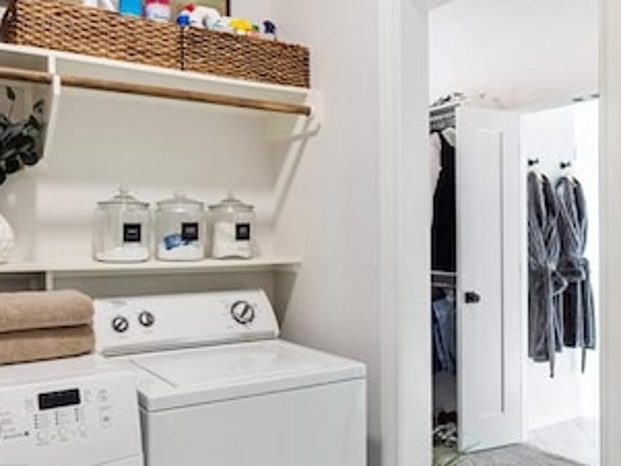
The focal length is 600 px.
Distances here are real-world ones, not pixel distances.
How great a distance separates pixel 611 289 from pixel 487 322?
2361 mm

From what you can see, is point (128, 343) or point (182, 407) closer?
point (182, 407)

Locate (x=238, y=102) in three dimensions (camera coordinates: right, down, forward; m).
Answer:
(-0.25, -0.44, 2.06)

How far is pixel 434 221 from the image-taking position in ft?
12.0

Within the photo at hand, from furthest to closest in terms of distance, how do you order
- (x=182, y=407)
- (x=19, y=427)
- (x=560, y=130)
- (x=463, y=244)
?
(x=560, y=130) > (x=463, y=244) > (x=182, y=407) > (x=19, y=427)

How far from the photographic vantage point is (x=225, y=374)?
1.60 meters

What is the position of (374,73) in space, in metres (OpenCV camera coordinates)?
(0.19, -0.49, 1.91)

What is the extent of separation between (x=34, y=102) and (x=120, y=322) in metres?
0.75

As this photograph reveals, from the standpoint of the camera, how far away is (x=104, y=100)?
80.3 inches

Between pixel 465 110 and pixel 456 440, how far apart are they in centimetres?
190

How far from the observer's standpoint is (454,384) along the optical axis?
3.55 m

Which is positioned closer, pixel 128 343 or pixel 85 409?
pixel 85 409

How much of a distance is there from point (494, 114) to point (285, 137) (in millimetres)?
1837

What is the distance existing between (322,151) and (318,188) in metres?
0.13

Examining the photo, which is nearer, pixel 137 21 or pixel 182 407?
pixel 182 407

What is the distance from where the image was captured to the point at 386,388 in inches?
71.6

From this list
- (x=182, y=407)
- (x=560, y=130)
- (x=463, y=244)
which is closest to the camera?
(x=182, y=407)

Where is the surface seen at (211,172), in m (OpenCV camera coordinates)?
(-0.39, -0.23, 2.30)

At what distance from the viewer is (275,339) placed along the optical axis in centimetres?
218

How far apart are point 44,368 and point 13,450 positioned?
280 mm

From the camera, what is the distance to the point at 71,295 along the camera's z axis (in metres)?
1.61

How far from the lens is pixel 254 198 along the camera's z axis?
7.86 ft

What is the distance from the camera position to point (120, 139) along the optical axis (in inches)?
82.7
